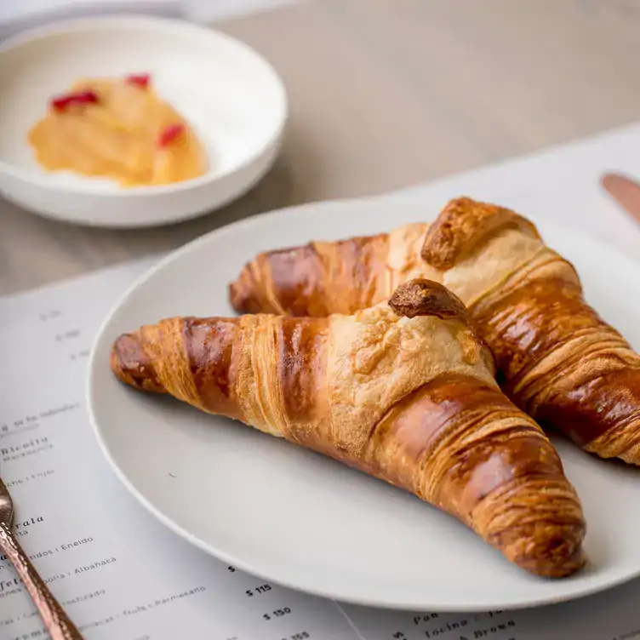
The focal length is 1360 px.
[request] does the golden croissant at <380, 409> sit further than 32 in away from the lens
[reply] No.
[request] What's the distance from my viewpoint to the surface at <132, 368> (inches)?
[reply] 19.0 in.
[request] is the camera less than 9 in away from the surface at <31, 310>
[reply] No.
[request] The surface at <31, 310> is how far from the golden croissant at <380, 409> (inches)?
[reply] 7.4 in.
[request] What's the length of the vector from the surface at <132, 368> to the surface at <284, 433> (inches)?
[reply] 2.4 in.
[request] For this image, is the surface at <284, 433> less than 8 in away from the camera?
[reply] No.
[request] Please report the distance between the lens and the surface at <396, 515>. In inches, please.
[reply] 17.7 in.
